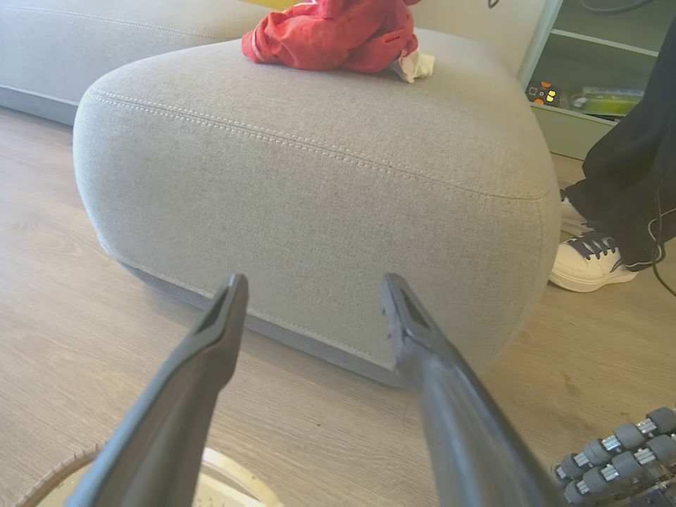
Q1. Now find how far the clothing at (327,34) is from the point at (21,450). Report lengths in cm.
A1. 58.3

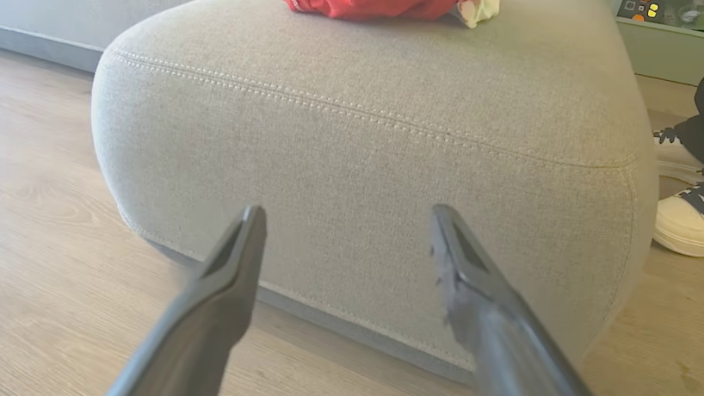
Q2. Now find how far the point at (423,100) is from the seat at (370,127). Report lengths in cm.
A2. 4.6

